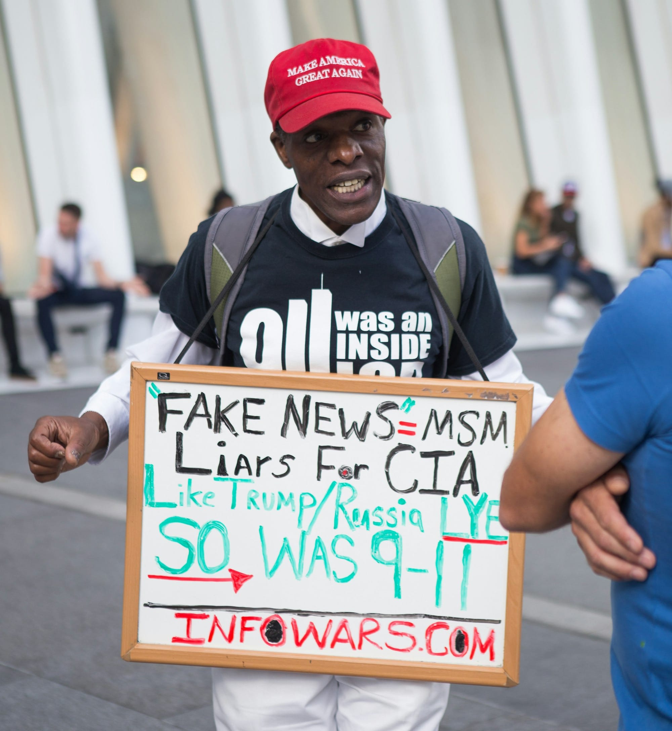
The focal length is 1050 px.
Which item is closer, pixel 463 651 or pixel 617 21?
pixel 463 651

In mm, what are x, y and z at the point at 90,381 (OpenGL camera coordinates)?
(-2171, -141, -9242)

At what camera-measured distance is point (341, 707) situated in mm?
2174

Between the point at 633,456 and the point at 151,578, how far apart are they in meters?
1.11

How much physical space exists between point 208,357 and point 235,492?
39 cm

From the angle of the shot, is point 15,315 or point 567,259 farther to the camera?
point 567,259

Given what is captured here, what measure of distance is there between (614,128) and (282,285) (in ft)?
53.8

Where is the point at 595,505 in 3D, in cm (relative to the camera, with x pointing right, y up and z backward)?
(35, -19, -140)

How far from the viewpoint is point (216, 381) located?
81.3 inches

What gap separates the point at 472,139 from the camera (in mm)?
15664

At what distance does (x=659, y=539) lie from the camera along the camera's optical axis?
1.38 metres

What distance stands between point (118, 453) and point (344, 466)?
16.5ft

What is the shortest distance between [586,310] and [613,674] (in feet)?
41.3

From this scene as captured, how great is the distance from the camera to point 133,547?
2.11 meters

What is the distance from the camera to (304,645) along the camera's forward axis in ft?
6.89

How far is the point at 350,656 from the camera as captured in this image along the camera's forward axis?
6.85 ft

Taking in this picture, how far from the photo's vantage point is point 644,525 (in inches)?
55.1

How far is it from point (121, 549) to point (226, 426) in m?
3.06

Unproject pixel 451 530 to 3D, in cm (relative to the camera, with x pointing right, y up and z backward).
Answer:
(23, -33, -210)

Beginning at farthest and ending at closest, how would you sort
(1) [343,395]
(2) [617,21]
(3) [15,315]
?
(2) [617,21] → (3) [15,315] → (1) [343,395]

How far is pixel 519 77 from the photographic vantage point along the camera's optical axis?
50.1 ft

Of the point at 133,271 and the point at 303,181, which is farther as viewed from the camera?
the point at 133,271

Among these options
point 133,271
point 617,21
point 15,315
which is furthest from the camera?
point 617,21
